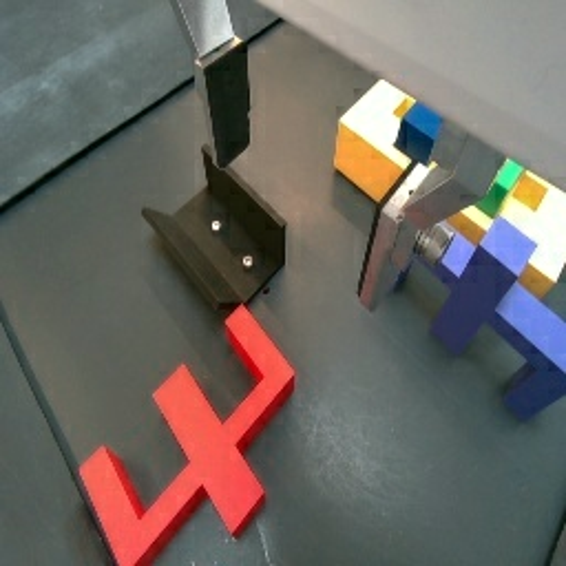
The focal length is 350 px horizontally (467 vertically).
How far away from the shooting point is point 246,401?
269 mm

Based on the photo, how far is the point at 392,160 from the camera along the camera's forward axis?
1.138ft

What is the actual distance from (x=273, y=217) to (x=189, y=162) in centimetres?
16.0

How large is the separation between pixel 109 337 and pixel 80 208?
0.458 ft

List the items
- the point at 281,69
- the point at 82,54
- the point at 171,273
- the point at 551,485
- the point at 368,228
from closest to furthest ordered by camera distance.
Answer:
the point at 551,485 → the point at 171,273 → the point at 368,228 → the point at 82,54 → the point at 281,69

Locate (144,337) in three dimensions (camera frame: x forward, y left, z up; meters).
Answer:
(0.326, 0.125, -0.039)

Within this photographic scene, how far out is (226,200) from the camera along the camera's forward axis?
37.8cm

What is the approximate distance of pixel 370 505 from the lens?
0.264m

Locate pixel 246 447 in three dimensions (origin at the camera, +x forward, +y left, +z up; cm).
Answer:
(28.0, 2.5, -10.1)

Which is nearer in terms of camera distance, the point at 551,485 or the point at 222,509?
the point at 222,509

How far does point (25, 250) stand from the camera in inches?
14.55

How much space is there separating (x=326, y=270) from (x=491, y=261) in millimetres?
153

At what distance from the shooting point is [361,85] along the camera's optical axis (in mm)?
489

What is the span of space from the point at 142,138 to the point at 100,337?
0.215 meters

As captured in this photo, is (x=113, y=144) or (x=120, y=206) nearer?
(x=120, y=206)

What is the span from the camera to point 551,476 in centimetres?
27.1

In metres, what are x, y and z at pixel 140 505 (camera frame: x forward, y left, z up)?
(0.259, 0.103, -0.127)

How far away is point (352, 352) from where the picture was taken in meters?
0.318

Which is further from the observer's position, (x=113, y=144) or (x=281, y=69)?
(x=281, y=69)

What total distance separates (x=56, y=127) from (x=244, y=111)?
35.4 centimetres

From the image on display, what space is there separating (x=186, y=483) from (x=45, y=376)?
0.166 meters

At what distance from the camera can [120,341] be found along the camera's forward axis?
32.4 centimetres

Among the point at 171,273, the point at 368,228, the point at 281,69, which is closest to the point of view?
the point at 171,273
